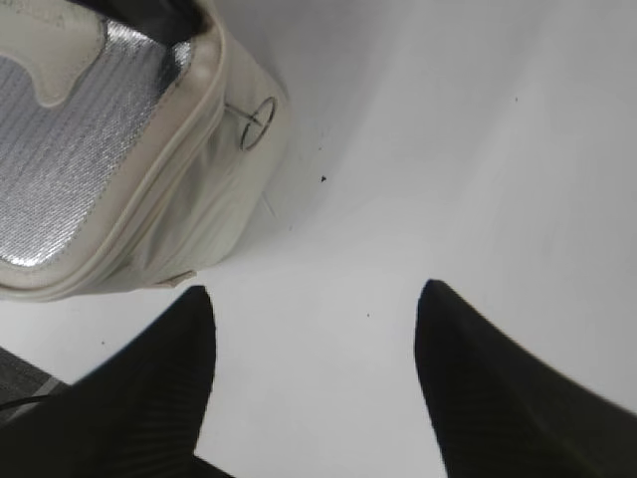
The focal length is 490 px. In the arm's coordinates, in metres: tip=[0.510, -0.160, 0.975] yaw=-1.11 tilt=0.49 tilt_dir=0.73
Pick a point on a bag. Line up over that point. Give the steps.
Bag: pixel (142, 146)
Where the gripper would land: (351, 275)
Offset right in the image ~ -0.066 m
Offset up in the image ~ 0.054 m
Image right, in the arm's axes = (cos(yaw), sin(yaw)) = (cos(-1.11), sin(-1.11)) = (0.445, -0.896)
Image up, in the arm's axes = (-sin(yaw), cos(yaw)) = (0.896, 0.445)
Move = offset right * image right + offset up * image up = -0.066 * (0.445, -0.896) + 0.054 * (0.896, 0.445) = (0.019, 0.083) m
New position = tip + move = (0.510, -0.160) + (0.019, 0.083) = (0.529, -0.077) m
Length of the move = sqrt(0.019**2 + 0.083**2) = 0.085 m
Lined up before moving (within 0.02 m)? 0.085 >= 0.02, so no
